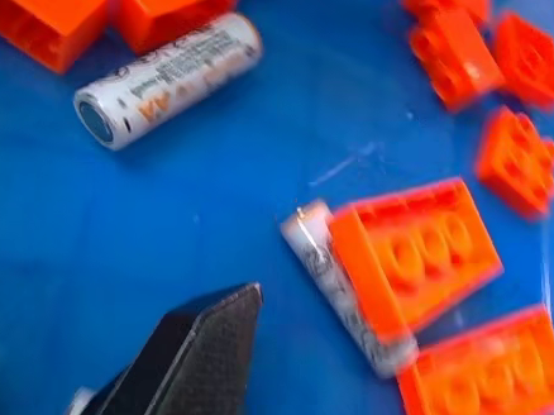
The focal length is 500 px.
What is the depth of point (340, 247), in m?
0.128
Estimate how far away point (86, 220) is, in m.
0.114
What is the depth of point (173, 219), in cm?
12.5
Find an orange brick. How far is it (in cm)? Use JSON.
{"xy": [418, 251], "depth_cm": 13.1}
